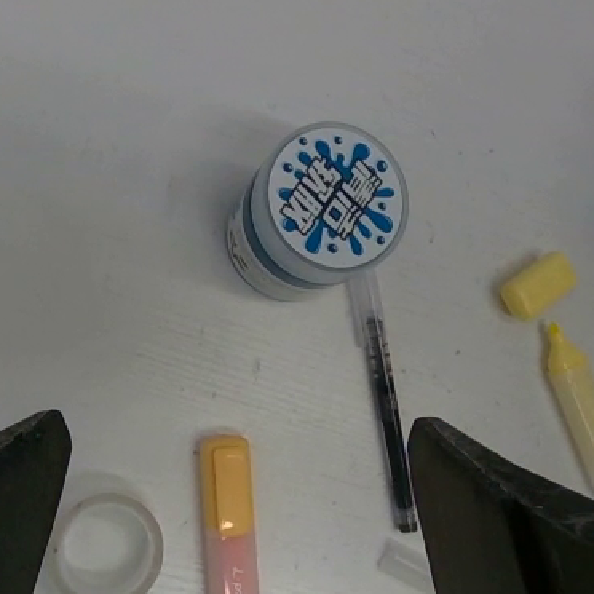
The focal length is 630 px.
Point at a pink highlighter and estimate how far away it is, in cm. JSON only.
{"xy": [225, 463], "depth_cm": 29.0}
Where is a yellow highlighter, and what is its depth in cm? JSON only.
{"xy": [577, 392], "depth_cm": 34.5}
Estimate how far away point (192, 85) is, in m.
0.32
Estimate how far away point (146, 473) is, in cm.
29.7
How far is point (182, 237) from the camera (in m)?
0.31
